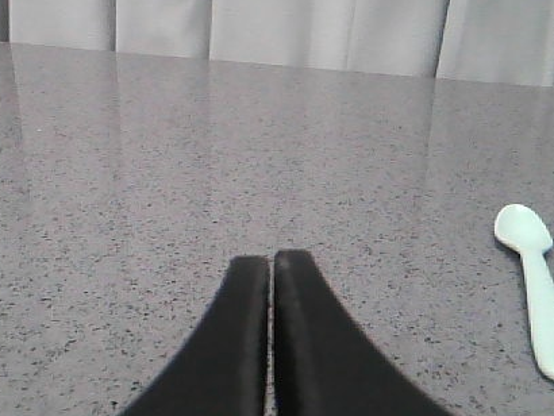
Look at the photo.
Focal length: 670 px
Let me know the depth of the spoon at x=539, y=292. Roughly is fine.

14 inches

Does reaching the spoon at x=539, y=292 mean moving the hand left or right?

right

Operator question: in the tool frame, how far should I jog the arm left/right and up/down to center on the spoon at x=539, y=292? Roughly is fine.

right: 6 inches; down: 5 inches

